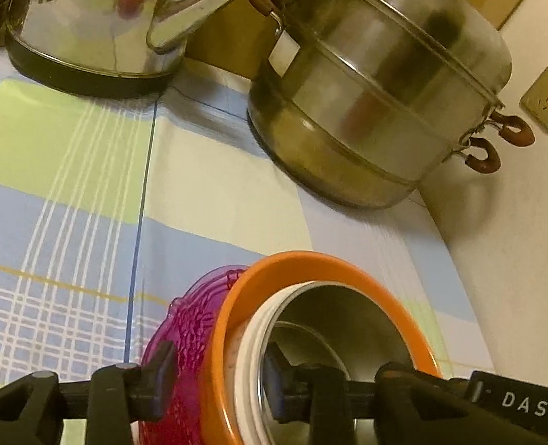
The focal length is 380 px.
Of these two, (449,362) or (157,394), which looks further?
(449,362)

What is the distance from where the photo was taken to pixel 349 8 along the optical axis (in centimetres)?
32.7

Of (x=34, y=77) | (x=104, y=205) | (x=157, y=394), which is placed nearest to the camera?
(x=157, y=394)

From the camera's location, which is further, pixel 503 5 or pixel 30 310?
pixel 503 5

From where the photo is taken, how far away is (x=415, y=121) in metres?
0.367

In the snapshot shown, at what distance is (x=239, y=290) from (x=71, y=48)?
0.318 meters

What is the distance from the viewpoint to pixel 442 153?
0.415 m

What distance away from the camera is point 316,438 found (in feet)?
0.215

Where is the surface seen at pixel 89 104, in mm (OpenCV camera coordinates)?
(-187, -127, 351)

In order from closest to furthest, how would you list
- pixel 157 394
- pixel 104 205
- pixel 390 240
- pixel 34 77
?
1. pixel 157 394
2. pixel 104 205
3. pixel 34 77
4. pixel 390 240

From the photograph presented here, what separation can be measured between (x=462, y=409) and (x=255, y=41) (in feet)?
1.858

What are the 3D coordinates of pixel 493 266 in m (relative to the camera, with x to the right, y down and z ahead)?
(0.332, 0.057, 0.501)

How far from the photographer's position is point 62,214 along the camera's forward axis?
25.4cm

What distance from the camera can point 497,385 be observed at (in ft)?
0.450

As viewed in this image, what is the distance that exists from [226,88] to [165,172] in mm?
232

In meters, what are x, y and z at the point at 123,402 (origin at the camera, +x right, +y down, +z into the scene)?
(-0.034, 0.041, 0.075)

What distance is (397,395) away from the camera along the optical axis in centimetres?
8.2

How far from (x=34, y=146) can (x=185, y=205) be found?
5.74 inches

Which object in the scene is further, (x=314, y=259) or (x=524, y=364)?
(x=524, y=364)

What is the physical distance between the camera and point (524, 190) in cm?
48.3

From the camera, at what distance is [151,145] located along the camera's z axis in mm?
357

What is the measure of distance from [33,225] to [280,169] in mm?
285

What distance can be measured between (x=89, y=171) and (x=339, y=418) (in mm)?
294
